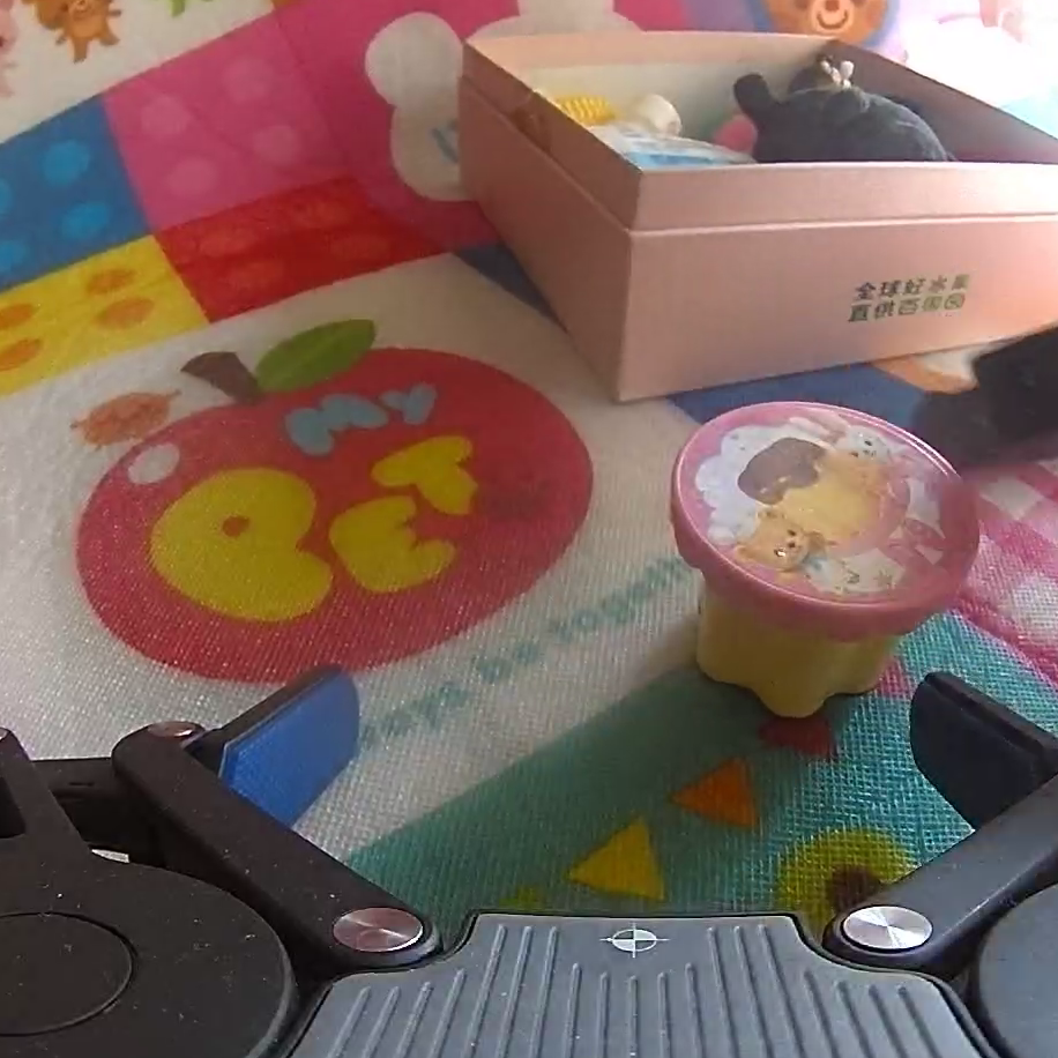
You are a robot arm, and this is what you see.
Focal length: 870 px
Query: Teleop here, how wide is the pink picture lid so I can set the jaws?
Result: 0.053 m
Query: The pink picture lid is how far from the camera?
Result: 0.143 m
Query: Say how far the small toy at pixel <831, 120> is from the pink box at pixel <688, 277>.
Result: 0.108 m
